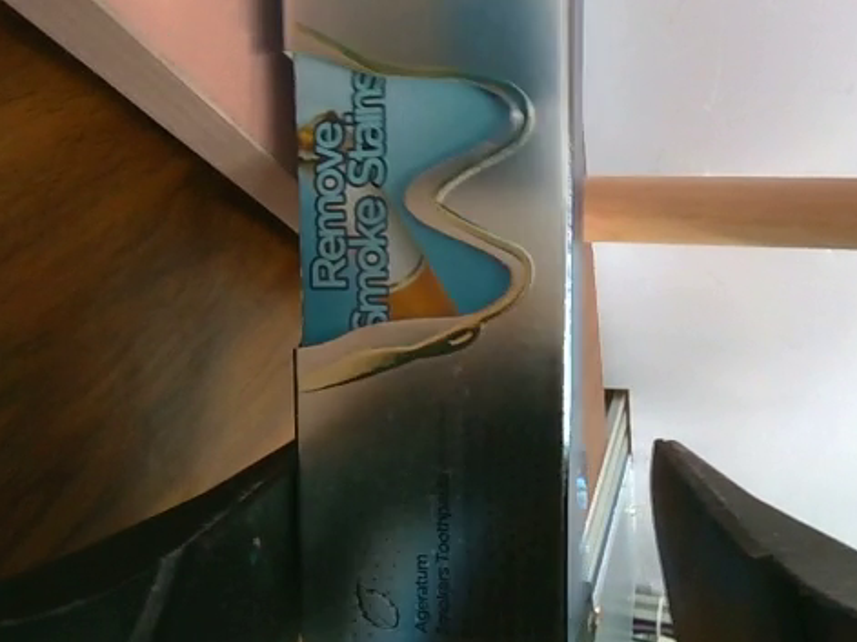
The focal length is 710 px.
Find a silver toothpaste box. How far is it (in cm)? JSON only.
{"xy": [433, 0], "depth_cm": 10.9}
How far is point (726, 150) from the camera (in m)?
0.515
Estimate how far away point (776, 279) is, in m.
0.562
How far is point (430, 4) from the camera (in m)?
0.109
